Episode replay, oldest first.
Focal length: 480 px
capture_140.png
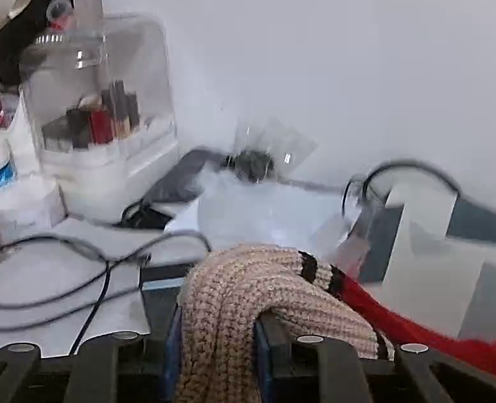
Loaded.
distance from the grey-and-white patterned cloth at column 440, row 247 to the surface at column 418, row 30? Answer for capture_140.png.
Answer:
262 mm
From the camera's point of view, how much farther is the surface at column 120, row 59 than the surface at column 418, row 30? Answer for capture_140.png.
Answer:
81 mm
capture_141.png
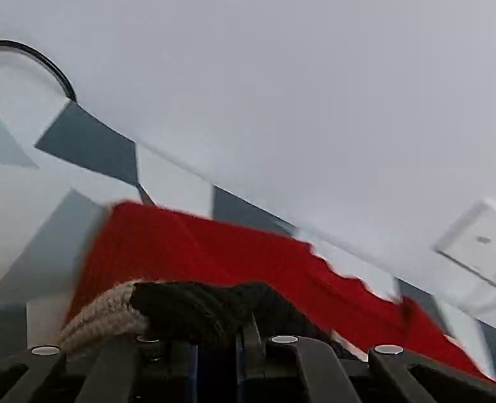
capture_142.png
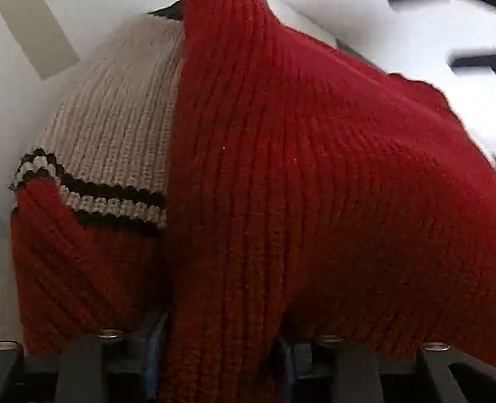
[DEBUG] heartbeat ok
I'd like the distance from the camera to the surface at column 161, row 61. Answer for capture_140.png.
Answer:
685 mm
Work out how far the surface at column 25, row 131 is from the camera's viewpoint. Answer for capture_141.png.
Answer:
422 mm
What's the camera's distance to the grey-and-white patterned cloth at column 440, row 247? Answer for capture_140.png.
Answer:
543 mm
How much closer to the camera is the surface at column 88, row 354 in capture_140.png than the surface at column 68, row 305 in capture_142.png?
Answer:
30 mm
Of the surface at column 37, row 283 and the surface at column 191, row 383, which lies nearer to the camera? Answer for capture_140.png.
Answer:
the surface at column 191, row 383
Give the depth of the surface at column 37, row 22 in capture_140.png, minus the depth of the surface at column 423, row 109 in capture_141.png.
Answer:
74 mm
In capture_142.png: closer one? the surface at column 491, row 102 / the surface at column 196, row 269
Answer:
the surface at column 196, row 269
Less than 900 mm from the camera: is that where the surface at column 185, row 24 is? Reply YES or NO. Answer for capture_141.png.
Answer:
YES
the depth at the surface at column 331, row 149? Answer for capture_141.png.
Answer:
530 mm
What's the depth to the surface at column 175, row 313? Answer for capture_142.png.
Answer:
120 mm
